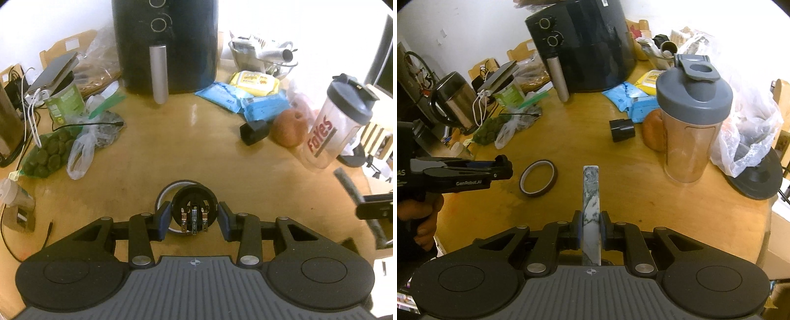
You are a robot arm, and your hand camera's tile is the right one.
The real-world distance between the long flat bar at column 591, row 194 and the shaker bottle at column 692, row 118 is approximately 122 millimeters.
Relative to the camera, the spot at column 530, row 205 sits at a depth of 350 millimeters.
As far as I can tell, the spot at column 458, row 92 is 526 millimeters from the camera.
The distance separating the small black box at column 621, row 130 and the spot at column 458, row 92 is roughly 640 millimeters.
A string stretched from the spot at column 530, row 205 to the spot at column 611, row 232 would measure 289 millimeters.
